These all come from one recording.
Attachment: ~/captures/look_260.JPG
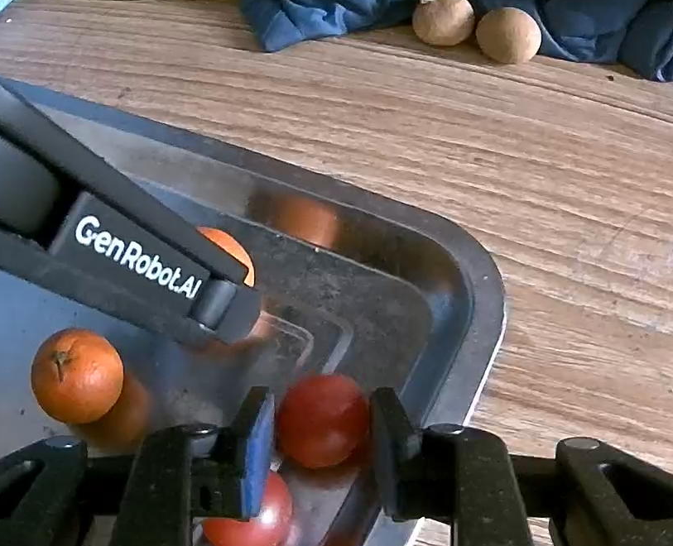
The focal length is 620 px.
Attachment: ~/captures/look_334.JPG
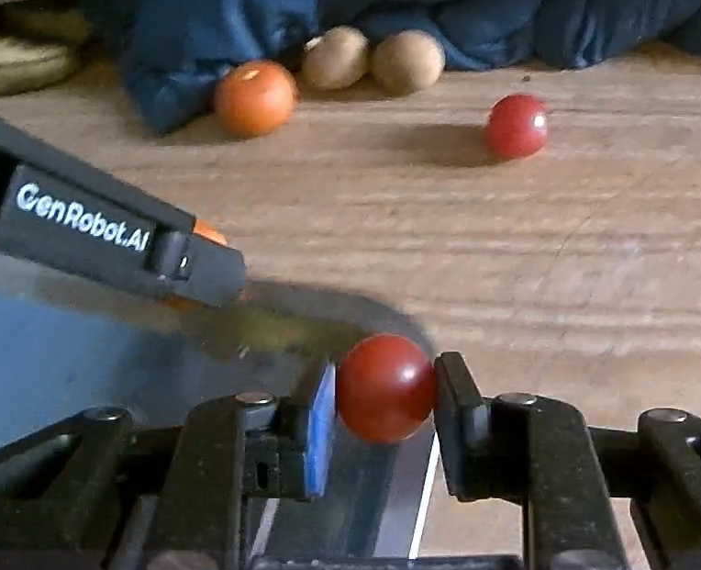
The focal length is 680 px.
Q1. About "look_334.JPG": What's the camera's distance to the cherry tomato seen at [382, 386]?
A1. roughly 5.5 inches

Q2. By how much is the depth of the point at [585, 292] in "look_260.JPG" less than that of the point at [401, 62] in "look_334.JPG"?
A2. 3.0 inches

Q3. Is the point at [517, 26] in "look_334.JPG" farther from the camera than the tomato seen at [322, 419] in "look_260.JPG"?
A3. yes

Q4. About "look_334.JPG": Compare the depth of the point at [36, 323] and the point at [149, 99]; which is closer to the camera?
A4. the point at [36, 323]

